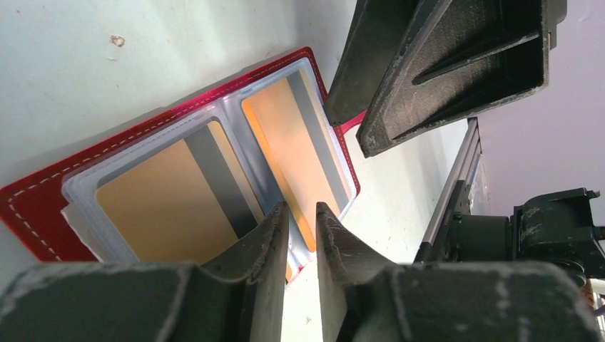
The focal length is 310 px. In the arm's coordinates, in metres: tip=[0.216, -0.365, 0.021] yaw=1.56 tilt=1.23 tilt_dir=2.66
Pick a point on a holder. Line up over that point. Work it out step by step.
Holder: at (32, 206)
Going straight down, the gripper lands at: (276, 208)
Offset right in the image ≈ -0.098 m
Offset up in the image ≈ 0.001 m
Image right, in the arm's axes = (cos(yaw), sin(yaw)) = (cos(1.56), sin(1.56)) = (0.011, 1.000)
Image up, in the arm's axes = (-sin(yaw), cos(yaw)) = (-1.000, 0.011)
Move = offset right · image right + offset up · image up = -0.098 · (0.011, 1.000) + 0.001 · (-1.000, 0.011) = (-0.002, -0.098) m
New position = tip + move = (0.216, -0.365) + (-0.002, -0.098) = (0.214, -0.463) m
Distance to move = √((-0.002)² + (-0.098)²) = 0.098 m
Lined up before the move (within 0.02 m)? 0.098 ≥ 0.02, so no
